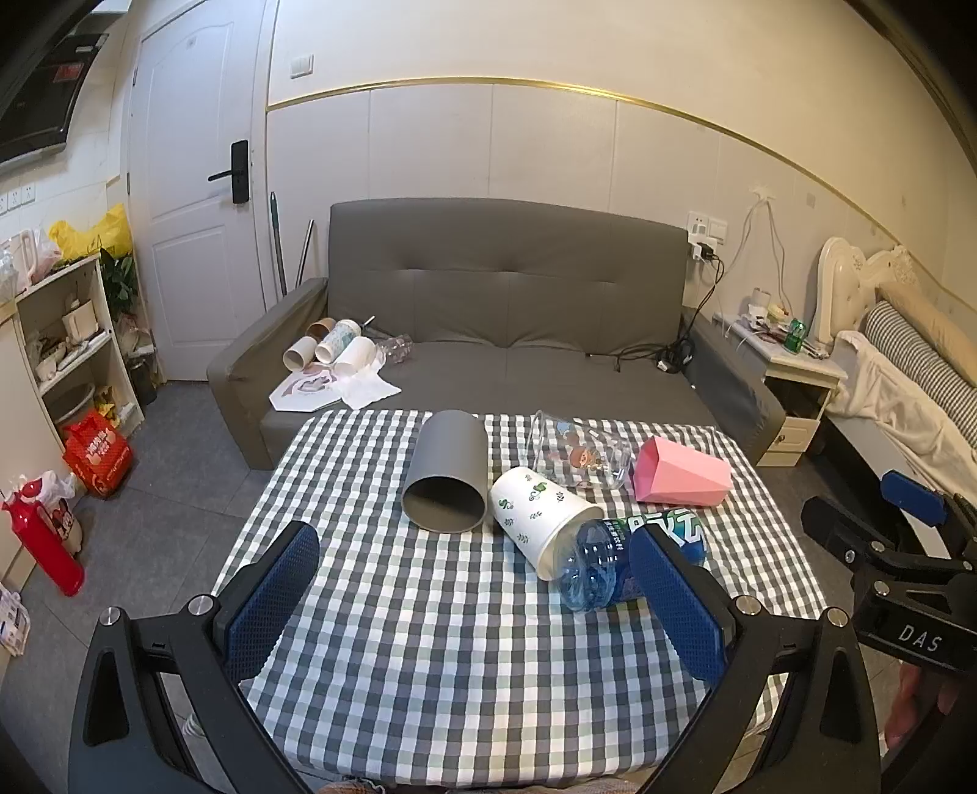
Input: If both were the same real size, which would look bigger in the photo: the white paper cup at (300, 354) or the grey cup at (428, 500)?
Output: the grey cup
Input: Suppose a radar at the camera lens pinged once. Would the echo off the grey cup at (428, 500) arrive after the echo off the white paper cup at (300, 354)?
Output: no
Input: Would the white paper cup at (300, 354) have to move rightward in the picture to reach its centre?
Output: yes
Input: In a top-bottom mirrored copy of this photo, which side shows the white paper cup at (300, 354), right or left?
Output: left
